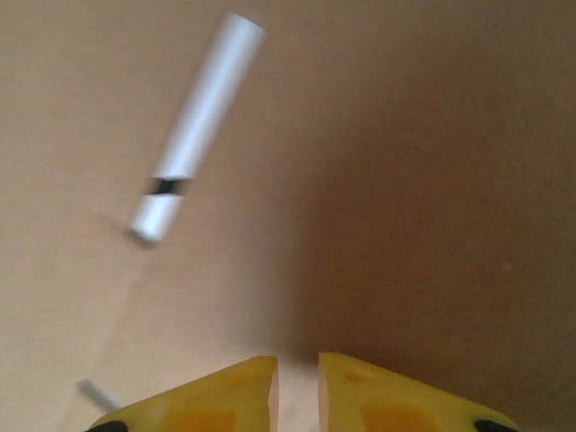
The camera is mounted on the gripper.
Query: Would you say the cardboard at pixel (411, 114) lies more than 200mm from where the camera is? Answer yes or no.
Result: No
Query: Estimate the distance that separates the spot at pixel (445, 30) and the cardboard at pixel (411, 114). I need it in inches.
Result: Approximately 0.6in
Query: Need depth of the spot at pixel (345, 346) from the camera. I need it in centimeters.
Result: Approximately 9.7cm
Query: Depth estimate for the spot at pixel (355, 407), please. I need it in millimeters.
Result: Approximately 68mm
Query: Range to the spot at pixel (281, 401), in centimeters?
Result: Approximately 10.6cm
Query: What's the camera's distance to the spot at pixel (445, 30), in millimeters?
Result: Approximately 77mm
